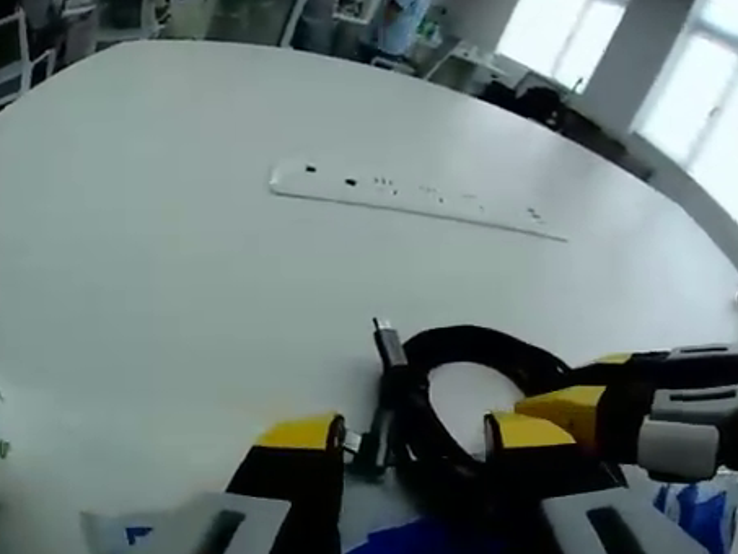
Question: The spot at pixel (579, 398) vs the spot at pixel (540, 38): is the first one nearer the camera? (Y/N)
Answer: Y

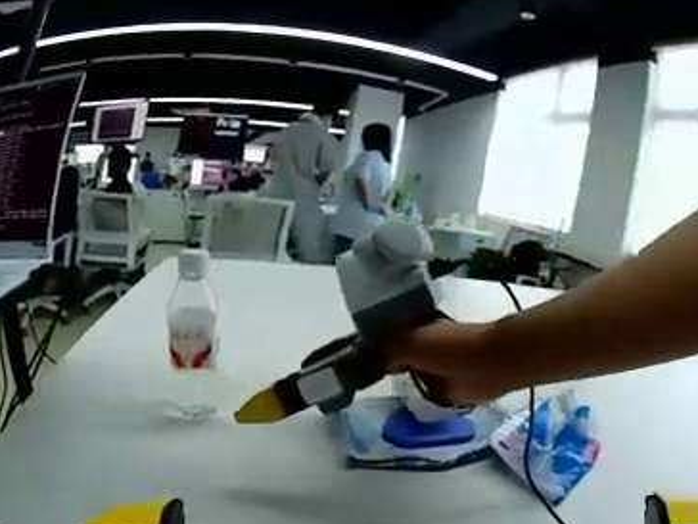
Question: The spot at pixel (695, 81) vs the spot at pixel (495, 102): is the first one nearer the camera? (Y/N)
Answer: Y

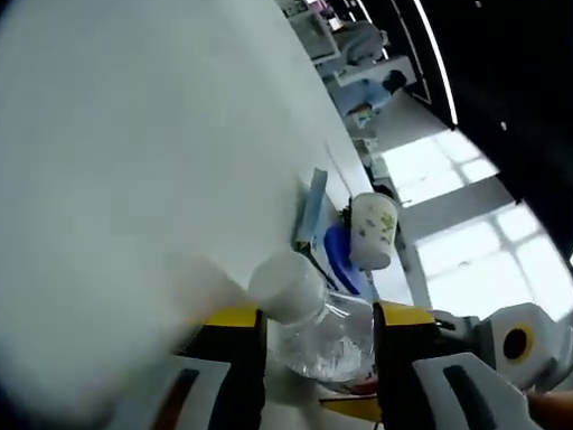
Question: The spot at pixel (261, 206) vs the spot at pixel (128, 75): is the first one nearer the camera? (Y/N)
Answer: N

